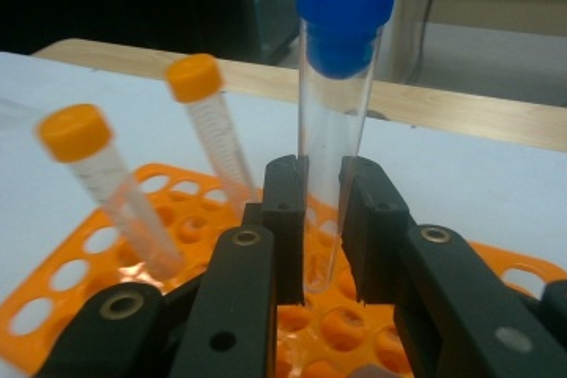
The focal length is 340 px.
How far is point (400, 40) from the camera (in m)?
1.445
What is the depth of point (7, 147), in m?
0.332
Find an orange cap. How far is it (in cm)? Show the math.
Location: (74, 133)
Edge pixels: (48, 146), (102, 119)
Apparent size = sqrt((102 - 48)^2 + (146 - 119)^2) = 60 px
Physical size: about 1.9 cm
Depth = focal length * physical size / apparent size = 340 * 1.9 / 60 = 10.8 cm
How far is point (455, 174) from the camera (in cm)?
25.9
